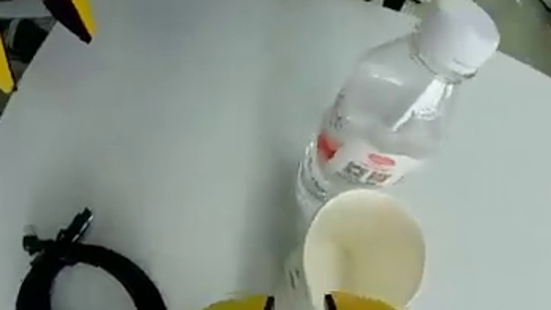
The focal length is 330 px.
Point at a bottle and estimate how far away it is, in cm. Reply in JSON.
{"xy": [381, 130], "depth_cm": 14.1}
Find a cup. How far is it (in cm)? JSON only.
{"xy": [363, 242], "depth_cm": 18.4}
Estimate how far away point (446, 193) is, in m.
0.28
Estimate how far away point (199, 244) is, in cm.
21.3
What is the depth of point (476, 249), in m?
0.26
